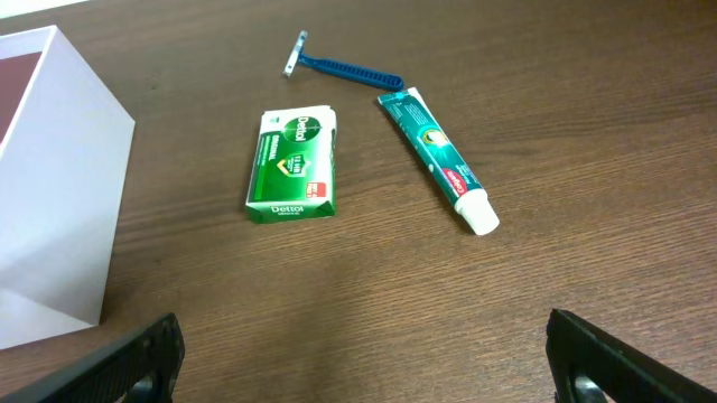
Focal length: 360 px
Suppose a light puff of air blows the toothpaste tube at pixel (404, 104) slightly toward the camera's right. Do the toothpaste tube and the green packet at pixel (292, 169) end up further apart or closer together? further apart
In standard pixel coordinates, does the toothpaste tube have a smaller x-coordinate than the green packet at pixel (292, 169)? no
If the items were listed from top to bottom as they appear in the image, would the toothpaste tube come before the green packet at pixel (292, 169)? yes
